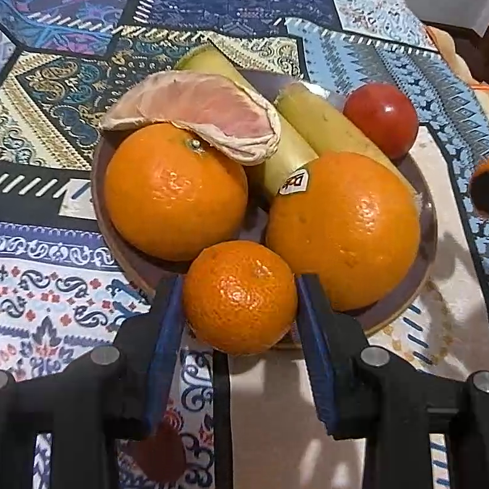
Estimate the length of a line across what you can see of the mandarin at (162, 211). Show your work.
Physical span ~ 5.1 cm
Edge pixels: (138, 248), (208, 144)
Span in pixels = sqrt((208 - 138)**2 + (248 - 144)**2) = 125 px
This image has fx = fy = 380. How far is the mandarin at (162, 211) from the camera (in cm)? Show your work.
Distance = focal length * physical span / span in pixels = 380 * 5.1 / 125 = 15.5 cm
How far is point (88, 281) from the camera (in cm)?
15.9
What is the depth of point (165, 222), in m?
0.143
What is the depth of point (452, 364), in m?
0.165
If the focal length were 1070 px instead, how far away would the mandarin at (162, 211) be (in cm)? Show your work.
Distance = focal length * physical span / span in pixels = 1070 * 5.1 / 125 = 43.7 cm
